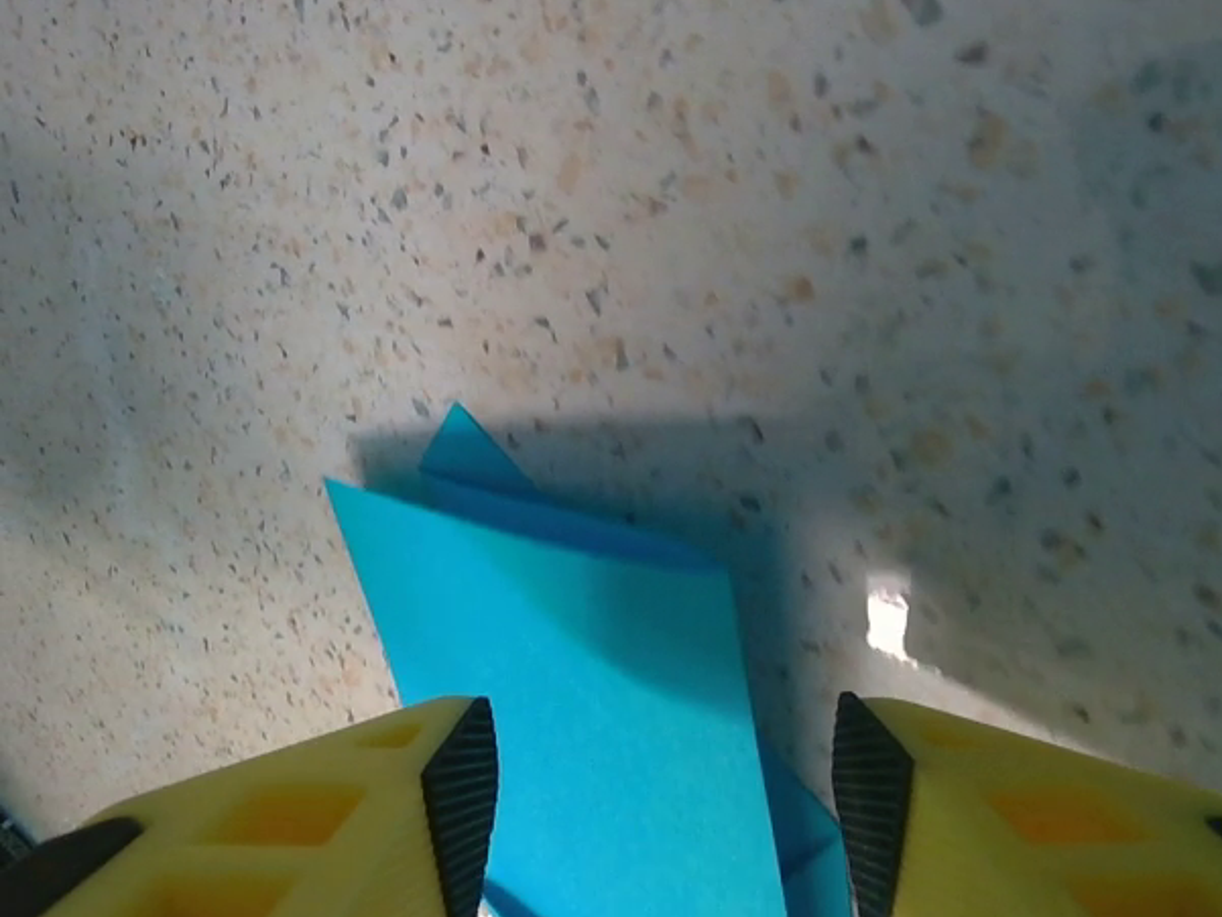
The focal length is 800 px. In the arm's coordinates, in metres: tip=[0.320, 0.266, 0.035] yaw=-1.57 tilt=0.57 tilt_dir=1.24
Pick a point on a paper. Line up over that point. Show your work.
Paper: pixel (580, 706)
Going straight down, the gripper lands at: (709, 688)
Error right in the picture ≈ -0.025 m
Error up in the picture ≈ -0.014 m
Picture right, in the arm's axes = (cos(yaw), sin(yaw)) = (cos(-1.57), sin(-1.57)) = (0.001, -1.000)
Picture up, in the arm's axes = (-sin(yaw), cos(yaw)) = (1.000, 0.001)
Move = error right · picture right + error up · picture up = -0.025 · (0.001, -1.000) + (-0.014) · (1.000, 0.001) = (-0.014, 0.025) m
Target = tip + move = (0.320, 0.266) + (-0.014, 0.025) = (0.306, 0.291) m
Length of the move = √((-0.014)² + 0.025²) = 0.029 m
Already lined up (within 0.02 m)? 0.029 ≥ 0.02, so no
